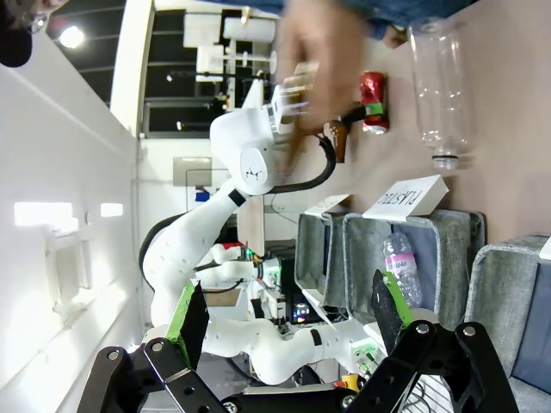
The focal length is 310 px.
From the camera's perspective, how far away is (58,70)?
2230 millimetres

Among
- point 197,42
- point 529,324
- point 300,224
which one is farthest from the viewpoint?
point 197,42

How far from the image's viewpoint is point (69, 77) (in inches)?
97.87

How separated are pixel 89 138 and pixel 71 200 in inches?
35.81

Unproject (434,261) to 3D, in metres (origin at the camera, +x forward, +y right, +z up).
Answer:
(0.483, 0.269, -0.082)

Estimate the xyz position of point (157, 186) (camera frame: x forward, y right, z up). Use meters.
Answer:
(5.794, -2.306, 0.522)

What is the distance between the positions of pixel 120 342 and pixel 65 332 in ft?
5.73

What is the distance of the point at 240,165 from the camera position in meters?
0.57

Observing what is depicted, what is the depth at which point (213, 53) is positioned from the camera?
5.11 m

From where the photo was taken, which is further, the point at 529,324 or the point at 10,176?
the point at 10,176

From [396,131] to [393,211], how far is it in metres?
0.21

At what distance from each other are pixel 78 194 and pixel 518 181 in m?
3.65

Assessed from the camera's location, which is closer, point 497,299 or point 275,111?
point 497,299

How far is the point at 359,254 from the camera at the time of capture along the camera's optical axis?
25.00 inches

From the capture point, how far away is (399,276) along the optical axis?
0.52 m

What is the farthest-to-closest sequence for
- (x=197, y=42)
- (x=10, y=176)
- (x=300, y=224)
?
(x=197, y=42), (x=10, y=176), (x=300, y=224)

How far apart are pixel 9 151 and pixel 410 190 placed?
246.5 centimetres

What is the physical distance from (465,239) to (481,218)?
0.05m

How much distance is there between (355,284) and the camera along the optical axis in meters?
0.64

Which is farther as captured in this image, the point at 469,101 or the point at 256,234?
the point at 256,234

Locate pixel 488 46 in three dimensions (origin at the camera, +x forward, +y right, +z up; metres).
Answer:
(0.329, 0.305, 0.239)

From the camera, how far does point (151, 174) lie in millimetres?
5782

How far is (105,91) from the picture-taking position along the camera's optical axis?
16.199ft
